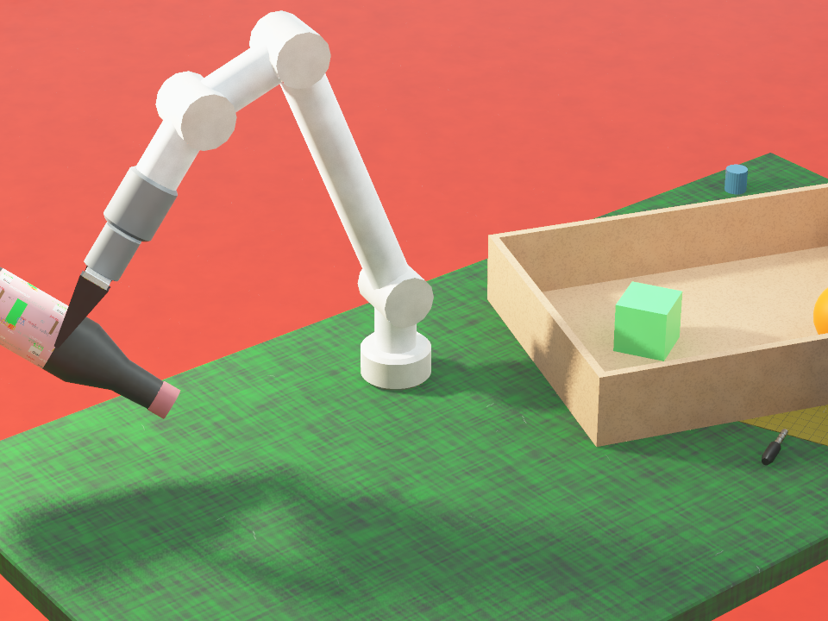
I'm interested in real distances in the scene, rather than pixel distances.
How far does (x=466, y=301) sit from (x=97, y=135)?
2.000 metres

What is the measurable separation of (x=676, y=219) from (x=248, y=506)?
0.613 meters

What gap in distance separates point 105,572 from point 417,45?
9.152 ft

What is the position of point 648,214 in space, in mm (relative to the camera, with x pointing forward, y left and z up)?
(2320, -245, 100)

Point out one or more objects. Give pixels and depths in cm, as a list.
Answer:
- bottle (78, 353): 195.8 cm
- cap (736, 179): 252.4 cm

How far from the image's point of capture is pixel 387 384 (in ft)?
7.055

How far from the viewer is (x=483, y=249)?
3.772 metres

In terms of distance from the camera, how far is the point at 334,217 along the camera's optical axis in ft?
12.723

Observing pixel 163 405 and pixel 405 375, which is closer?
pixel 163 405

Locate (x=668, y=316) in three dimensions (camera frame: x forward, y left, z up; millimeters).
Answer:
(2177, -249, -5)

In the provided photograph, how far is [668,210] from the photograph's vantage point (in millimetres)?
2327

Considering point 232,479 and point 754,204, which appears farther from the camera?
point 754,204

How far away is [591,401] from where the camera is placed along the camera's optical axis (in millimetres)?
2061

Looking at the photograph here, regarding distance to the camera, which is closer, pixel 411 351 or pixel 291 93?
pixel 291 93

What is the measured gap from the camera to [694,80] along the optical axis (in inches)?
173.33

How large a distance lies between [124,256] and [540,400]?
0.445 m

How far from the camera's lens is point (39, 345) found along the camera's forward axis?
195.6cm

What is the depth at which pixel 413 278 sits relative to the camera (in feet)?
6.908
